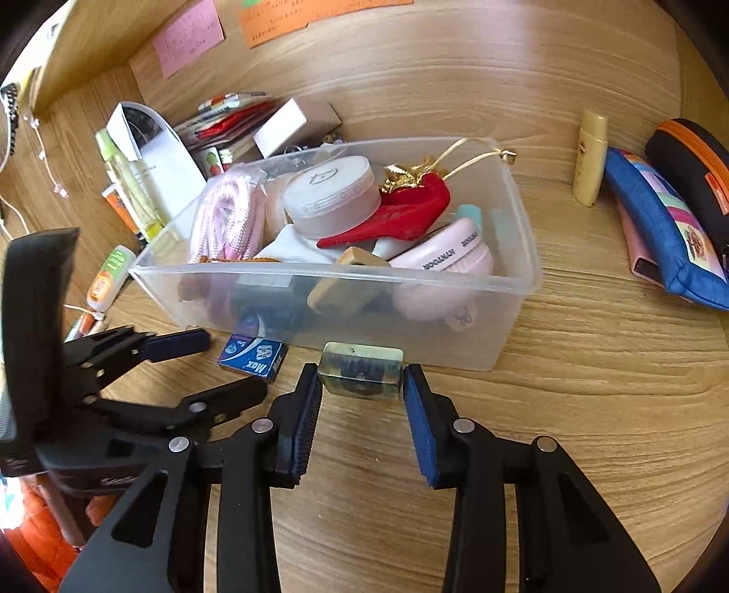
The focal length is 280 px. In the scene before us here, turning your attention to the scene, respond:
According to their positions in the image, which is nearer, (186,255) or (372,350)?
(372,350)

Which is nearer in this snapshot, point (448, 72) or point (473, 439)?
point (473, 439)

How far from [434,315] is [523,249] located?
0.149ft

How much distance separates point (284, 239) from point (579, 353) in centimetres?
20.0

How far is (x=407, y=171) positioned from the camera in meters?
0.173

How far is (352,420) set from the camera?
0.461ft

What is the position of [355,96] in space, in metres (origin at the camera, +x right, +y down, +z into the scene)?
(-0.006, -0.237, 0.258)

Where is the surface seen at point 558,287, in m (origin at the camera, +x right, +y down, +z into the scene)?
(0.139, -0.011, 0.162)

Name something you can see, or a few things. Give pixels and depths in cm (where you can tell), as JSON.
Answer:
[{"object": "clear plastic bin", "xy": [515, 291]}, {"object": "yellow tube", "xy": [589, 157]}, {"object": "black-orange case", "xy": [697, 159]}, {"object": "white box", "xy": [291, 125], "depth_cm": 23.8}, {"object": "blue pencil case", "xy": [659, 227]}]

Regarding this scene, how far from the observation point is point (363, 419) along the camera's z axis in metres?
0.140

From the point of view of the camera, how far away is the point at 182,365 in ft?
0.629

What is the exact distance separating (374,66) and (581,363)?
0.328 meters

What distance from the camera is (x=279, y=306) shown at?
14.2cm

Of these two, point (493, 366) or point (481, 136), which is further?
point (481, 136)

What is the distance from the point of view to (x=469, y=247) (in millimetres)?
123

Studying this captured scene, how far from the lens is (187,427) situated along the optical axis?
0.097 m

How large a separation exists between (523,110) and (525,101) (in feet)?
0.038

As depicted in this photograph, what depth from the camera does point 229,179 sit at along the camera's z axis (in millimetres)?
182
